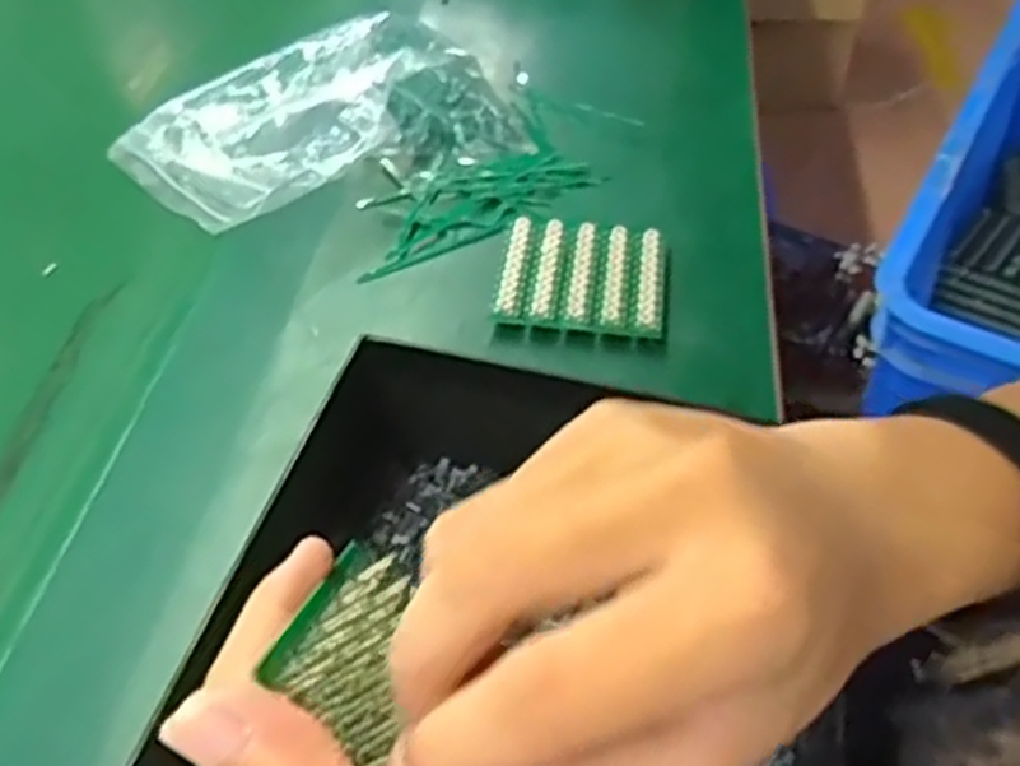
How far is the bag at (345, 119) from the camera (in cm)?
60.7
